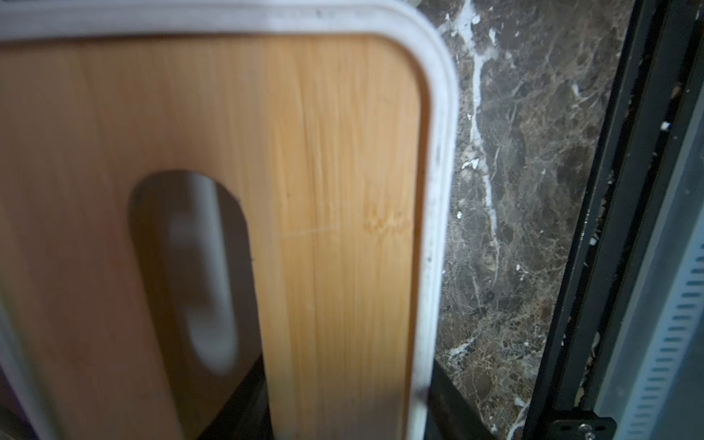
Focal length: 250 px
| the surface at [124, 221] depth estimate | 0.06 metres |
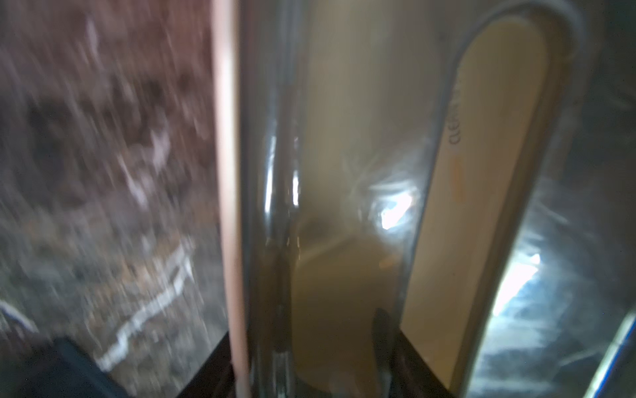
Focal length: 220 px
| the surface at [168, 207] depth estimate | 0.13 metres |
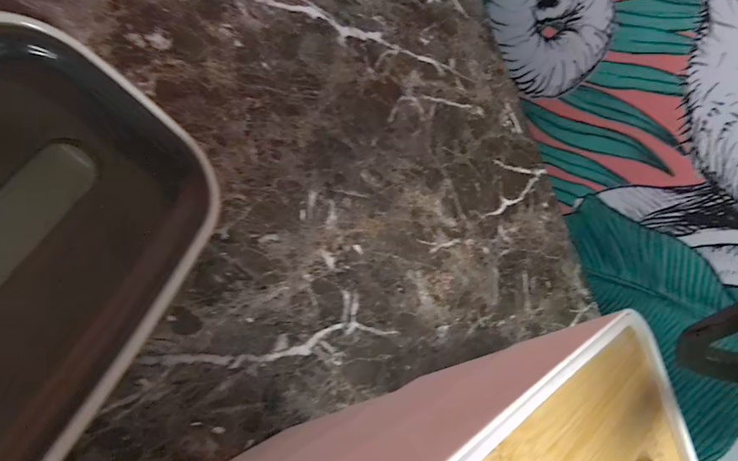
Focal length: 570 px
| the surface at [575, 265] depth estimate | 0.69 metres |
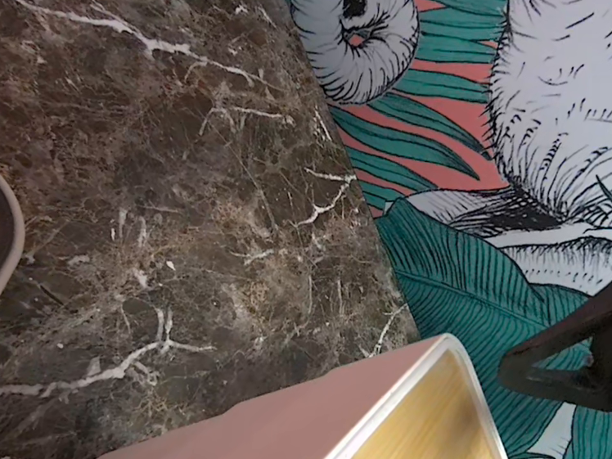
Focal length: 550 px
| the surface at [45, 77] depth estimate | 0.42 metres |
